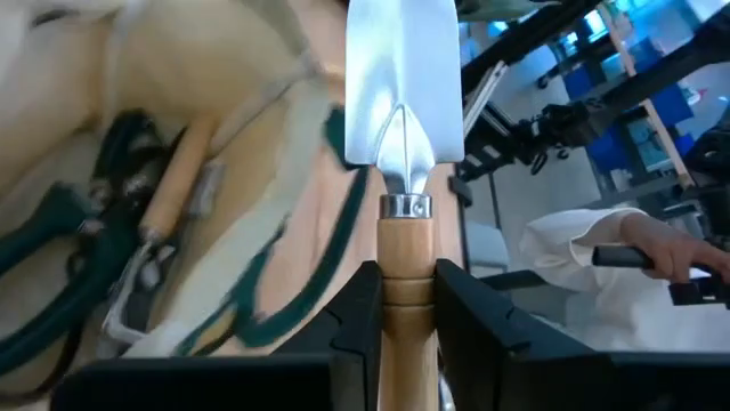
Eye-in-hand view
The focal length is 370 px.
I need the length of the pale wooden handle seen at (165, 207). I need it in millimetres. Return JSON.
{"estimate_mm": 75}
Distance of the trowel from the lens? I need it in millimetres. Return JSON.
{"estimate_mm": 100}
